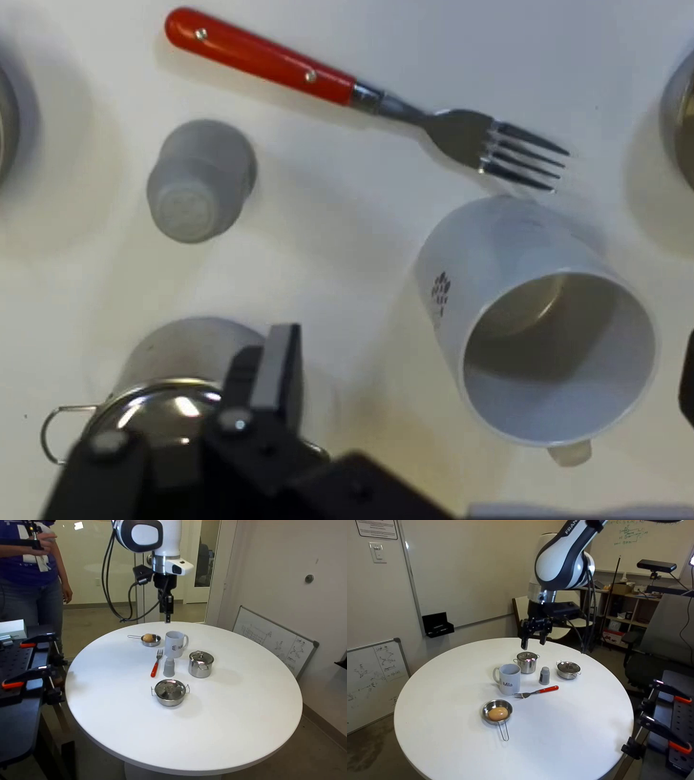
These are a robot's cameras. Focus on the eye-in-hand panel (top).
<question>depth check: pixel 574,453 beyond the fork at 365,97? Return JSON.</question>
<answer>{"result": true}</answer>
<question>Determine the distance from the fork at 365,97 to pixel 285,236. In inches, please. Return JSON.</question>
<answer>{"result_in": 3.2}</answer>
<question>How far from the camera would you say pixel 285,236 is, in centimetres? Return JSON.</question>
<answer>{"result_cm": 35.3}</answer>
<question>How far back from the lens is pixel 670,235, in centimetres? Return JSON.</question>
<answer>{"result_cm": 35.9}</answer>
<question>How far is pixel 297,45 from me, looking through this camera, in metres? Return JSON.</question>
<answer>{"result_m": 0.321}</answer>
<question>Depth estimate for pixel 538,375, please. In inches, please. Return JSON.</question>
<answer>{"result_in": 12.7}</answer>
